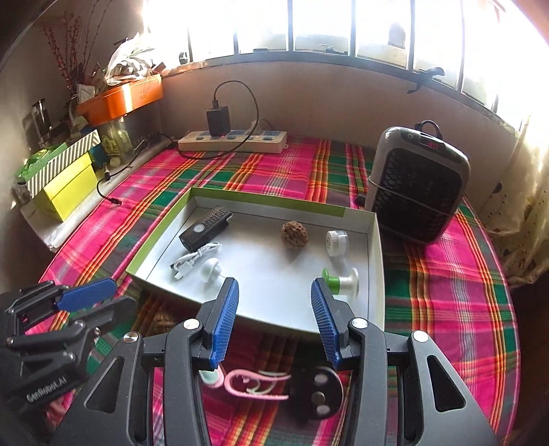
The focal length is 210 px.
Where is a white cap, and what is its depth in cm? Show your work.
Pixel: (336, 239)
Edges: (337, 230), (337, 256)
Apparent size = 256 - 230 = 26 px
Actual size ≈ 2.7 cm
Distance from the camera = focal length * actual size / apparent size = 210 * 2.7 / 26 = 21.8 cm
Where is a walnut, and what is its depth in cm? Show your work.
Pixel: (294, 234)
Edges: (291, 221), (296, 247)
Apparent size = sqrt((296 - 291)^2 + (247 - 221)^2) = 26 px
Actual size ≈ 2.8 cm
Distance from the camera = focal length * actual size / apparent size = 210 * 2.8 / 26 = 22.6 cm
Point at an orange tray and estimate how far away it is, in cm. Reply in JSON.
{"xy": [123, 100], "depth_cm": 33.1}
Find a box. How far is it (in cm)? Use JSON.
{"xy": [275, 276], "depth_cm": 21.1}
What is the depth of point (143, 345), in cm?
6.4
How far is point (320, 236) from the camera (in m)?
0.246
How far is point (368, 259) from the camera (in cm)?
21.8
